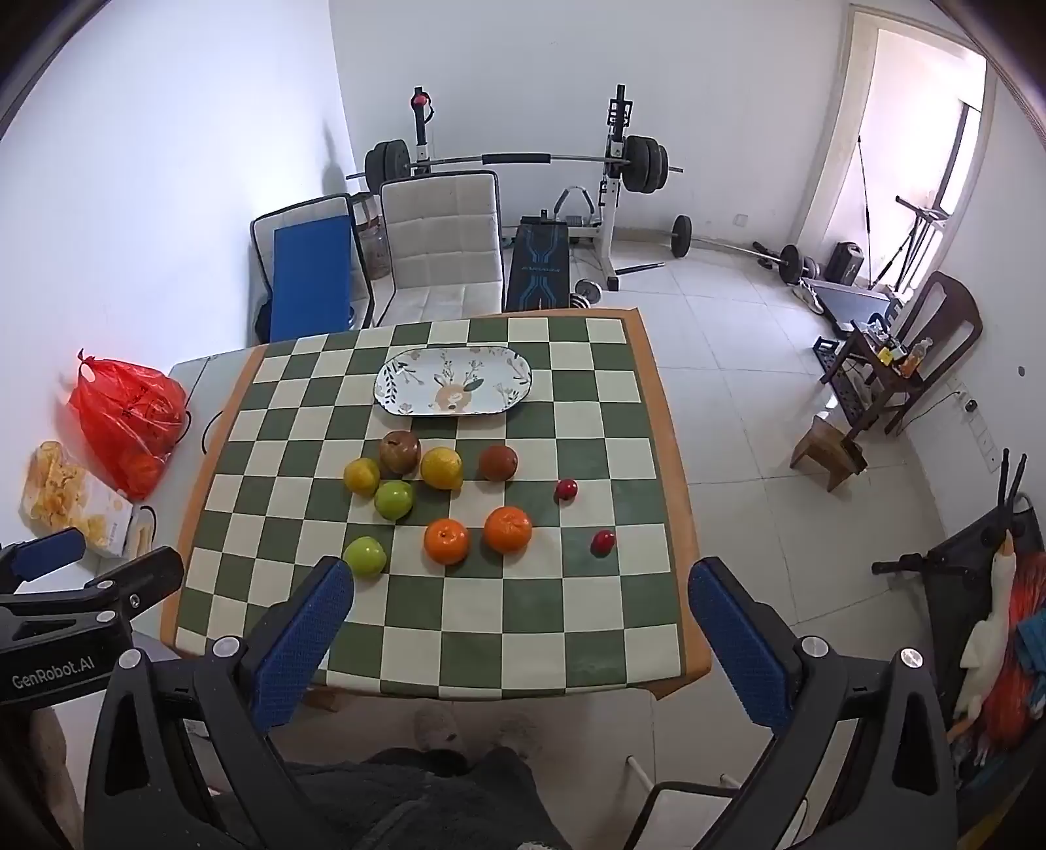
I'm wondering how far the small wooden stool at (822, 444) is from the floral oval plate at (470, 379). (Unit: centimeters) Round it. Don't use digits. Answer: One hundred forty-two centimetres.
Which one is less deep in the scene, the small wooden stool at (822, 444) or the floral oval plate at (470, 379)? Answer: The floral oval plate.
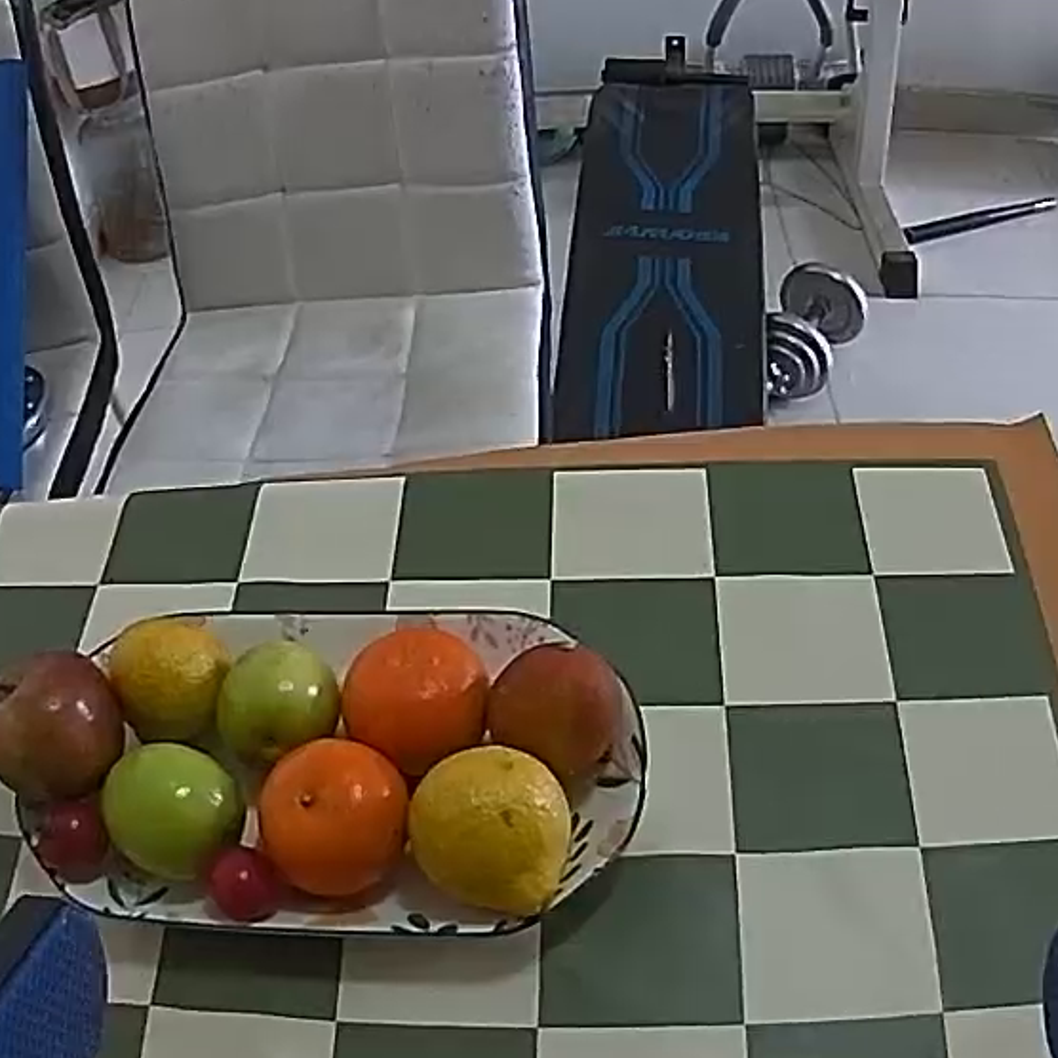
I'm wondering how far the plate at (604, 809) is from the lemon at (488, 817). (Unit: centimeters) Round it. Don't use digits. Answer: Seven centimetres.
